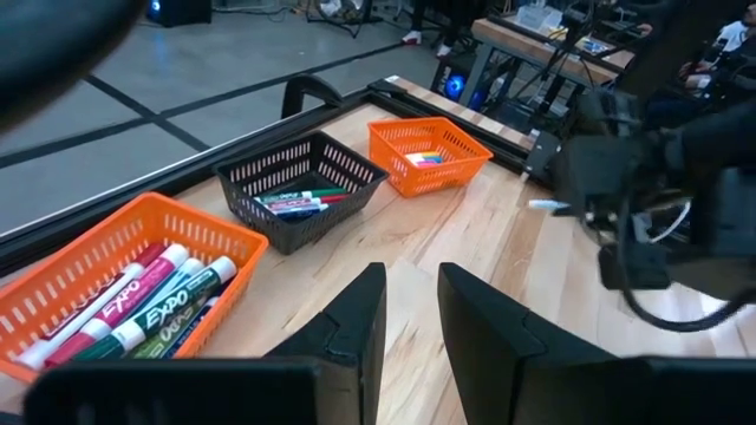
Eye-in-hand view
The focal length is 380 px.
Query: Is the marker near column 32, row 359 leftwards compared to the claw? (yes/no)
Result: Yes
Query: Is the black basket near column 311, row 163 leftwards compared to the claw? (yes/no)
Result: Yes
Query: For pointing straight at the marker near column 32, row 359, is the needed shift up or down in the camera frame?
Result: Down
